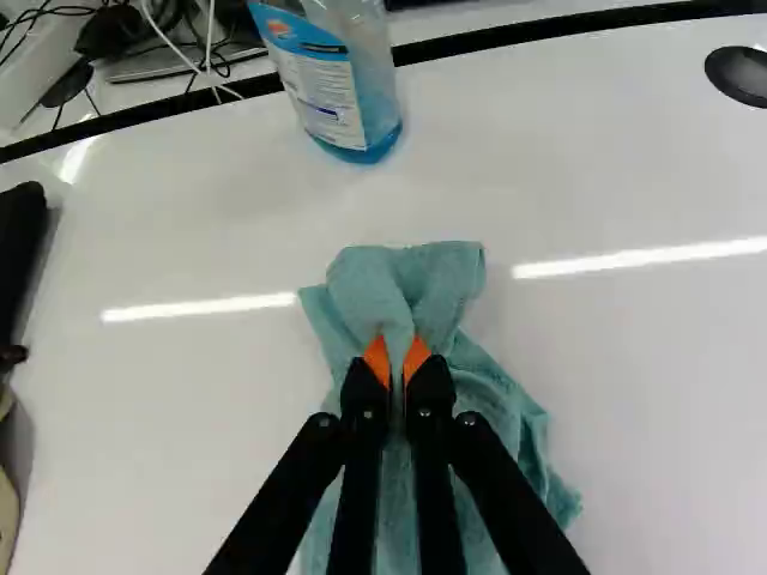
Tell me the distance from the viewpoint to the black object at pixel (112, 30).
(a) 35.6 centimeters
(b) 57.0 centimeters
a
